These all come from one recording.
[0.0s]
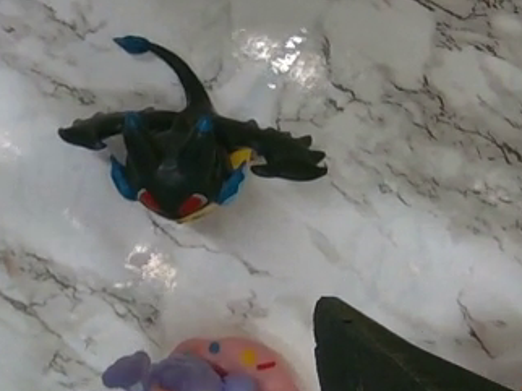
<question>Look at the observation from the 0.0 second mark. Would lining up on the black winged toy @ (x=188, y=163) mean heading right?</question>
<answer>Yep.</answer>
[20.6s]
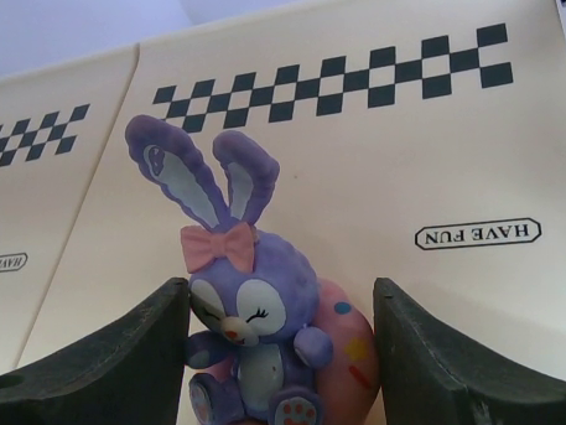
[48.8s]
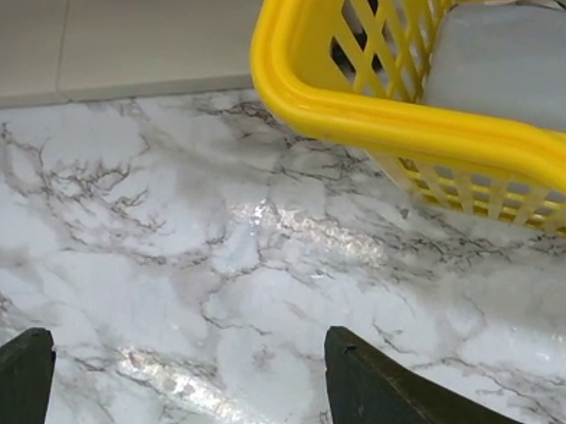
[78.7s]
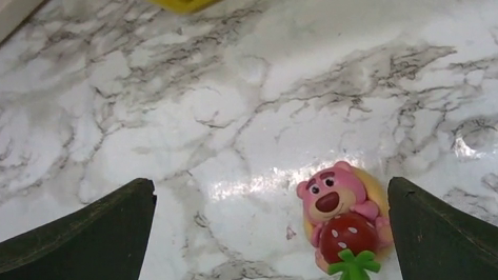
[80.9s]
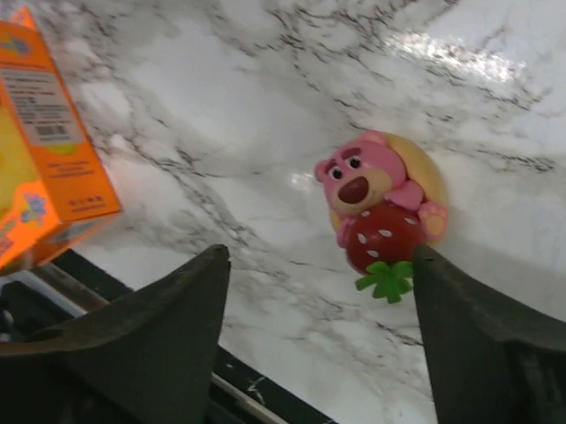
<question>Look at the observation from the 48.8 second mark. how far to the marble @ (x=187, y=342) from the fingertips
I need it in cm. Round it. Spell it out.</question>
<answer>Twenty-nine centimetres.</answer>
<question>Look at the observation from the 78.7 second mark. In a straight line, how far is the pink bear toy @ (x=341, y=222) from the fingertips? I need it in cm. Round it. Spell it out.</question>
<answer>Seven centimetres.</answer>
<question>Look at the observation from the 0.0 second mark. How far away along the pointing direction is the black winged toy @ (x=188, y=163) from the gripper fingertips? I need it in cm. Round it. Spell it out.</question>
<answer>Seven centimetres.</answer>
